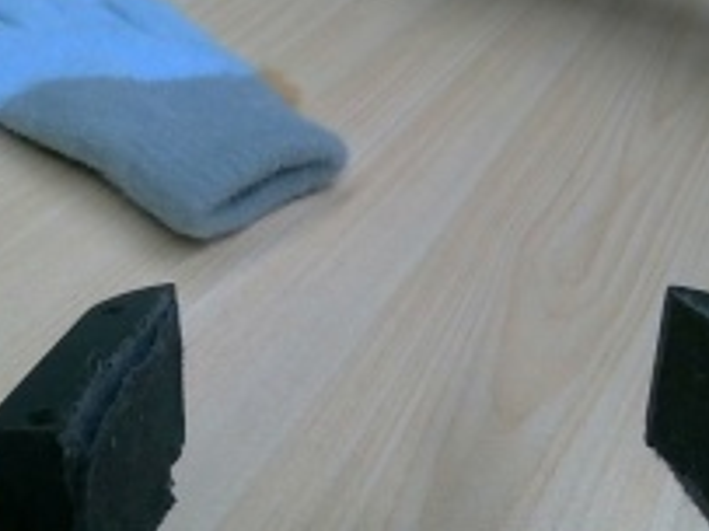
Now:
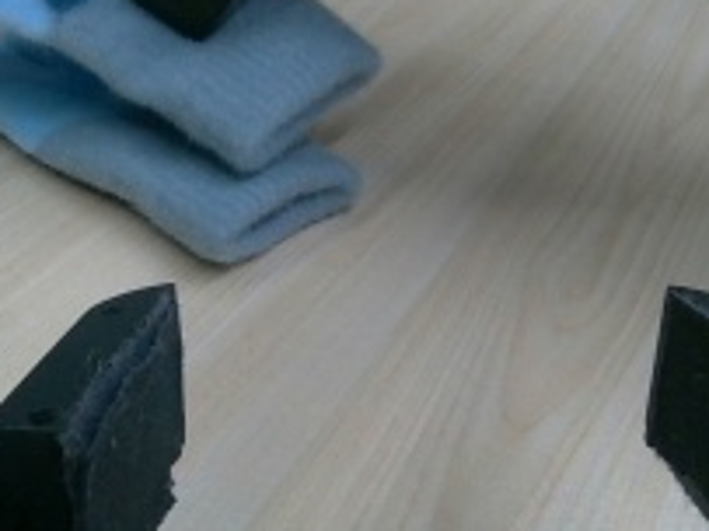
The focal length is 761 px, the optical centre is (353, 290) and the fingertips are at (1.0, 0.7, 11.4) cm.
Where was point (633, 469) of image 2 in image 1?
[629, 464]
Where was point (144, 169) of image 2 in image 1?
[117, 136]
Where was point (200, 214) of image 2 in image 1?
[176, 186]
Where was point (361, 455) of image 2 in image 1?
[345, 445]
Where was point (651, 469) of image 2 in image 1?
[648, 465]
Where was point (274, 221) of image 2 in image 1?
[255, 195]
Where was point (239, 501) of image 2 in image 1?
[214, 492]
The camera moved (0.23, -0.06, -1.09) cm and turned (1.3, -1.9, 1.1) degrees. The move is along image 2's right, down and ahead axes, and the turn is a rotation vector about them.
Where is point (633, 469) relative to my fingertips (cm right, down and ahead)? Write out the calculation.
Match in image 1: (629, 464)
Lens distortion: small
Corrected for the turn = (629, 464) rotated by (-1.3, 1.9, -1.1) degrees = (663, 479)
Parallax in x = 663 - 633 = 30 px
Pixels from centre = 663 - 353 = 310 px
Depth = (focal length * move right - pixels from centre * move ahead) / parallax = (761 * 0.23 - 310 * (-1.09)) / 30 = (175.03 - (-337.9)) / 30 = 512.93 / 30 = 17.1 cm
Right of the camera = (x - centre x) * depth / focal length = (633 - 353) * 17.1 / 761 = 6.3 cm
Down from the camera = (y - centre y) * depth / focal length = (469 - 290) * 17.1 / 761 = 4.0 cm
Offset = (right, down, depth) - fingertips = (6.3, 4.0, 17.1) - (1.0, 0.7, 11.4) = (5.3, 3.3, 5.7) cm
Between the fingers? no
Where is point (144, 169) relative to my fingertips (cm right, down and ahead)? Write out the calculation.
Match in image 1: (117, 136)
Lens distortion: small
Corrected for the turn = (117, 136) rotated by (-1.3, 1.9, -1.1) degrees = (143, 160)
Parallax in y = 160 - 169 = -9 px, too small to triangulate
Depth by eye: about 19.4 cm
Right of the camera = (x - centre x) * depth / focal length = (144 - 353) * 19.4 / 761 = -5.3 cm
Down from the camera = (y - centre y) * depth / focal length = (169 - 290) * 19.4 / 761 = -3.1 cm
Offset = (right, down, depth) - fingertips = (-5.3, -3.1, 19.4) - (1.0, 0.7, 11.4) = (-6.3, -3.8, 8.0) cm
Between the fingers? no
